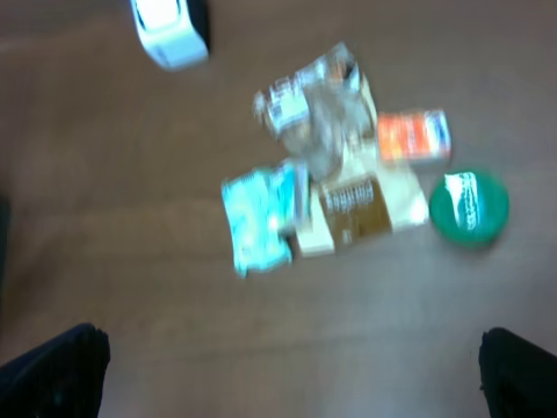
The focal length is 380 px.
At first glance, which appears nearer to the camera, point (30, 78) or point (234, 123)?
point (234, 123)

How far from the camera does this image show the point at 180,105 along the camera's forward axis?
1.931ft

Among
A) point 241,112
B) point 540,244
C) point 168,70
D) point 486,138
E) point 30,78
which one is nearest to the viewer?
point 540,244

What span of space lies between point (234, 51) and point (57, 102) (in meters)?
0.381

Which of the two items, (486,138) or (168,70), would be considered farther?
(168,70)

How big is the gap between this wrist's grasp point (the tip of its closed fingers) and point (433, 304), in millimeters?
341

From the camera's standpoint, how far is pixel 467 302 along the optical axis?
0.375 meters

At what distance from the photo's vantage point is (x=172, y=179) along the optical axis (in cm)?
56.8

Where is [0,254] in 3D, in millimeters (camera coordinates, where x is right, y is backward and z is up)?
(-491, -692, -81)

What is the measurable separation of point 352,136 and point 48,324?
562 mm

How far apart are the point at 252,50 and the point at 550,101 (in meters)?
0.385

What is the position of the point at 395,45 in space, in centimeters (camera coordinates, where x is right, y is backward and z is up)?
(14.6, -45.8, 20.3)

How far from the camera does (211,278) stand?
509 millimetres

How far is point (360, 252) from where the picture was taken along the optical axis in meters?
0.431

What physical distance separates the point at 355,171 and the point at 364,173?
1.1 centimetres

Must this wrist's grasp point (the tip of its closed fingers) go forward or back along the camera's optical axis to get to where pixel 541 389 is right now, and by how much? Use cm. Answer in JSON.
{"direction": "back", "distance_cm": 2.6}

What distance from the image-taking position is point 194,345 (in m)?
0.503

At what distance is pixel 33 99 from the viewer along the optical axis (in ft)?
2.466

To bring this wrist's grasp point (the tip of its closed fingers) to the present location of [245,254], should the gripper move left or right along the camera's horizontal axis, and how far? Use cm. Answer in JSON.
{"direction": "left", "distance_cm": 4.5}

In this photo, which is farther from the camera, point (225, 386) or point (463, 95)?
point (225, 386)

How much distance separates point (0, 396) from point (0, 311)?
2.507 feet

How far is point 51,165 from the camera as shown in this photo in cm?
69.1

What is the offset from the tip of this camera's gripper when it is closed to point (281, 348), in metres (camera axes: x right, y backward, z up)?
(-0.001, -0.356, -0.133)

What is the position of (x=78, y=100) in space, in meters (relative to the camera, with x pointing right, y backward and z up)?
(-0.358, -0.694, 0.195)

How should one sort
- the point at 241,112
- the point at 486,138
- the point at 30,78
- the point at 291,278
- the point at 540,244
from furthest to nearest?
the point at 30,78 > the point at 241,112 > the point at 291,278 > the point at 486,138 > the point at 540,244

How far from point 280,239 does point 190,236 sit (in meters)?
0.153

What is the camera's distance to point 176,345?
0.514m
